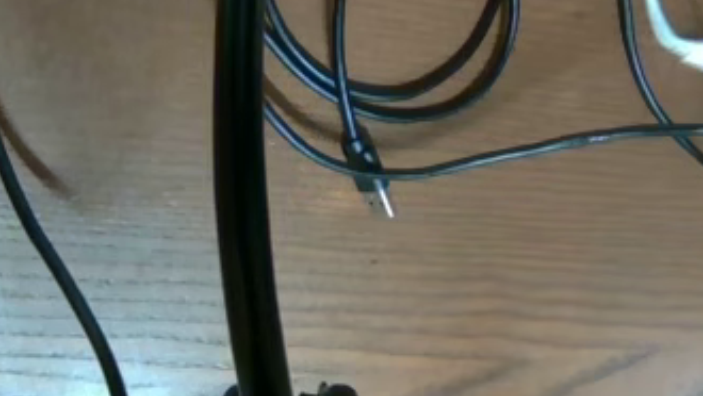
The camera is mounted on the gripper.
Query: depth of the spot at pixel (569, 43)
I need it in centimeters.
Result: 31.9 centimeters, roughly.
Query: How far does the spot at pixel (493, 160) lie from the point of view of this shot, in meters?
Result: Maybe 0.313 meters.
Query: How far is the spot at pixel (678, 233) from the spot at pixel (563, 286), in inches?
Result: About 2.9 inches apart.
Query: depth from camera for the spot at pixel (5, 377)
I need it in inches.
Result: Somewhere near 9.5 inches.
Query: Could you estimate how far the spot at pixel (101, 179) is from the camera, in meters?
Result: Its depth is about 0.244 meters.
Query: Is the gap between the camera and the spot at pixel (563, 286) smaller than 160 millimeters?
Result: no
